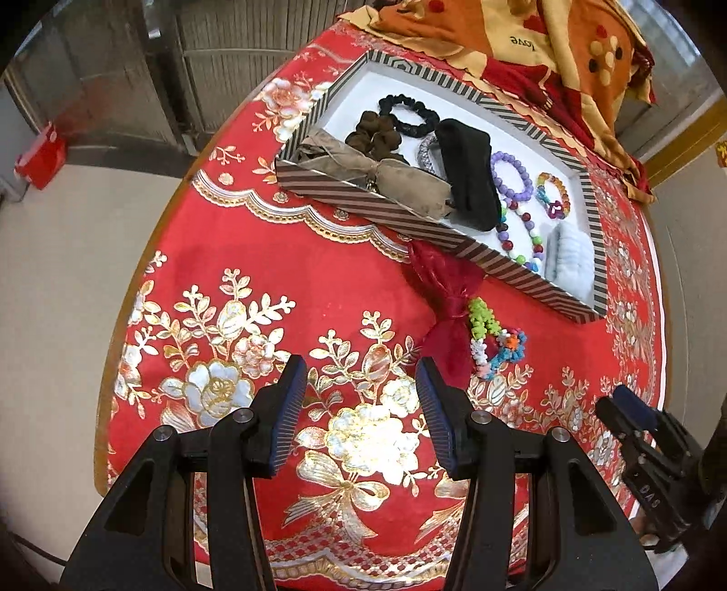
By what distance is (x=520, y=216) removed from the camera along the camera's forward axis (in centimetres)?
24.5

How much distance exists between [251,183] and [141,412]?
0.642 feet

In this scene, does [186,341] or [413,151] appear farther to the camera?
[413,151]

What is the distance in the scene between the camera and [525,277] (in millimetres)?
197

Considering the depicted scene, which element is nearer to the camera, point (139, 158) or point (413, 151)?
point (413, 151)

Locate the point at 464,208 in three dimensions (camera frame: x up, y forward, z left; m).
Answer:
(0.070, 0.201, -0.082)

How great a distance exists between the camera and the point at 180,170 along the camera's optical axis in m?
1.034

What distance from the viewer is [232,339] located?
173 mm

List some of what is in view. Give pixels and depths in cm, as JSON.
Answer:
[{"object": "red bow", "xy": [448, 291], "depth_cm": 18.4}, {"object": "striped tray", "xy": [409, 227], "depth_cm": 19.9}]

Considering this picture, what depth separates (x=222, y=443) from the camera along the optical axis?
2.53 inches

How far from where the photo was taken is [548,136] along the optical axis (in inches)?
10.08

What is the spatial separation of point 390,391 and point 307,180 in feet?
0.515

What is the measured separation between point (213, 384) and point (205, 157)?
181 millimetres

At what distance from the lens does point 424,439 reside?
17.9 centimetres

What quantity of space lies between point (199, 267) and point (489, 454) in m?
0.200

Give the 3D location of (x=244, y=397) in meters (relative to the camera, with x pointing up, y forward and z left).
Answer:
(-0.066, 0.165, 0.076)

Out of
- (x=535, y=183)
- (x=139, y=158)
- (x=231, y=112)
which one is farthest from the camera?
(x=139, y=158)

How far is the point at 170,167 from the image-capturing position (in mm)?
1025
